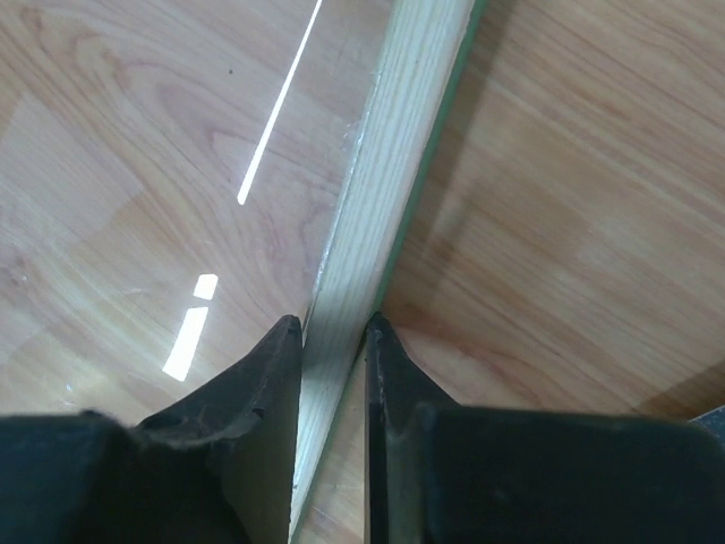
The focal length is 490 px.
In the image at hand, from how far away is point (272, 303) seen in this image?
0.162 m

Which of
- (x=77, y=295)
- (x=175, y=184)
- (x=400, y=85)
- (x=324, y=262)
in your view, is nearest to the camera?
(x=400, y=85)

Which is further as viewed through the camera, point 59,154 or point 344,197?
point 59,154

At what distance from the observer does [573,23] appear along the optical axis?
0.113m

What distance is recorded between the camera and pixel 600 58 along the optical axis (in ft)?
0.372

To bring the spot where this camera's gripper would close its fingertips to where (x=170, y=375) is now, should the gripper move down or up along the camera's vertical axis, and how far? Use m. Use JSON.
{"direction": "down", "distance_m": 0.023}

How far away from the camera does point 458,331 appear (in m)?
0.146

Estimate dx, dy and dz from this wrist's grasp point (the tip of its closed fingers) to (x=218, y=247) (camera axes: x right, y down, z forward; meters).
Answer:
(-0.037, -0.025, 0.012)

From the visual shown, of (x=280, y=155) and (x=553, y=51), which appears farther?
(x=280, y=155)

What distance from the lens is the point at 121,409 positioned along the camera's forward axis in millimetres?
203

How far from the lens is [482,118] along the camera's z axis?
12.5cm

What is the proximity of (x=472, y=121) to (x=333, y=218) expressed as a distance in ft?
0.156

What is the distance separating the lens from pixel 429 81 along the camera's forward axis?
11.4cm

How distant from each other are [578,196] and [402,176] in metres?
0.045

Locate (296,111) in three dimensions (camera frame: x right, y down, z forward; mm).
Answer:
(-19, -46, 138)

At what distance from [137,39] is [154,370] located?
11.9cm

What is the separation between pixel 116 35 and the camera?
14.7cm

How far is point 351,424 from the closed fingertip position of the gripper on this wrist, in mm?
42

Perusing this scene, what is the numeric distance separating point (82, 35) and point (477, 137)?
128 millimetres

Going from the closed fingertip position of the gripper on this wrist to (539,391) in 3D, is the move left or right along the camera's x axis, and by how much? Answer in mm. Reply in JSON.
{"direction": "right", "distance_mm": 63}

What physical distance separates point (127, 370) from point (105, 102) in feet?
0.339

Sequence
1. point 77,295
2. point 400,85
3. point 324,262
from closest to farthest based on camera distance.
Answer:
point 400,85 → point 324,262 → point 77,295

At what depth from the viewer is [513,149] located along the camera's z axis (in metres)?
0.125

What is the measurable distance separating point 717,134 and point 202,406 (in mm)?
124

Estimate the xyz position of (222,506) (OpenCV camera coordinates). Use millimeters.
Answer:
(-18, 30, 62)

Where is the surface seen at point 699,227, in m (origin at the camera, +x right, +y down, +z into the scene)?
(0.081, -0.011, 0.119)

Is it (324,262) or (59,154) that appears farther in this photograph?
(59,154)
